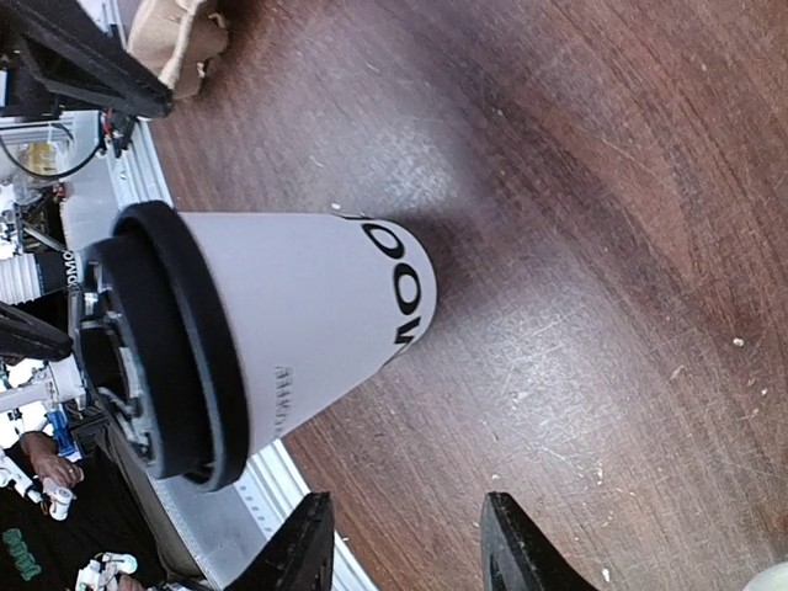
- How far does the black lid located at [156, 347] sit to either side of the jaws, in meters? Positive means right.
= -0.054
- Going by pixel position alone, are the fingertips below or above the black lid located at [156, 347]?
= below
